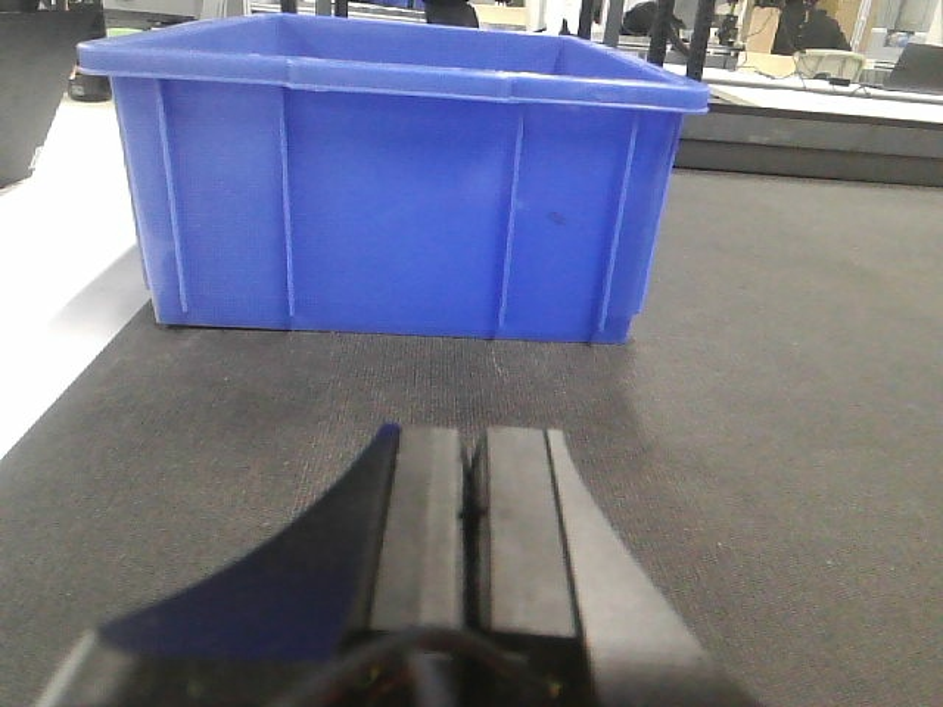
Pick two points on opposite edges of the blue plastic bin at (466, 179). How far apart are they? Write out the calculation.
Actual size ~ 32.1 cm
Opposite edges: (126, 165), (665, 188)
Apparent size = sqrt((665 - 126)**2 + (188 - 165)**2) = 539 px
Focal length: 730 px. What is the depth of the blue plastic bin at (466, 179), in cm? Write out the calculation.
Depth = focal length * actual size / apparent size = 730 * 32.1 / 539 = 43.5 cm
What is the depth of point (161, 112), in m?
0.397
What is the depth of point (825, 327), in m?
0.555
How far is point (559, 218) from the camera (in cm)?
45.4
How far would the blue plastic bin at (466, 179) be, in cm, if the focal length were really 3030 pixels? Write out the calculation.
Depth = focal length * actual size / apparent size = 3030 * 32.1 / 539 = 180.5 cm
